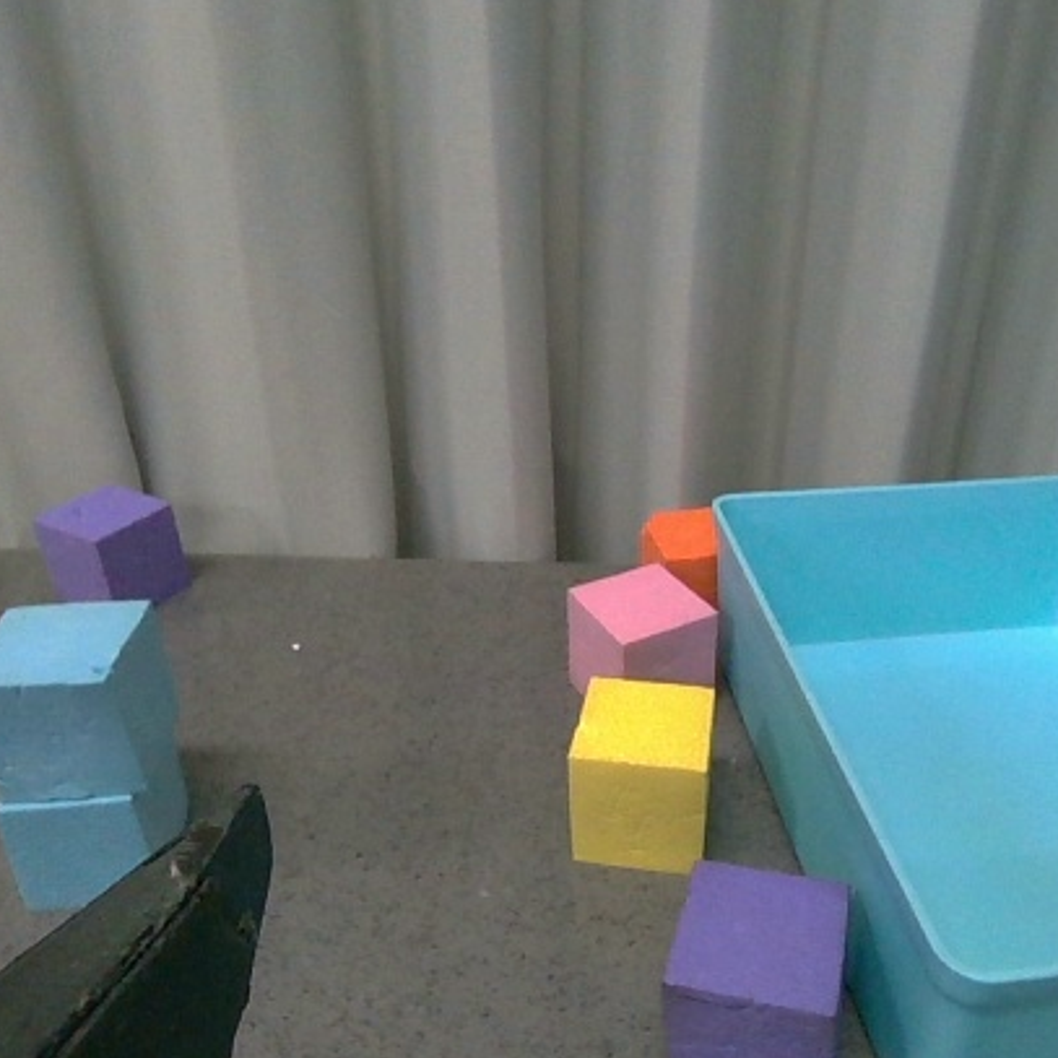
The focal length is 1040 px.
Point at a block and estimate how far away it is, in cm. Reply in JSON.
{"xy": [752, 983], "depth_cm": 34.6}
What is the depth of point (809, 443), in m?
0.718
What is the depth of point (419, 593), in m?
0.686
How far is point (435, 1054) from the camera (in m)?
0.390
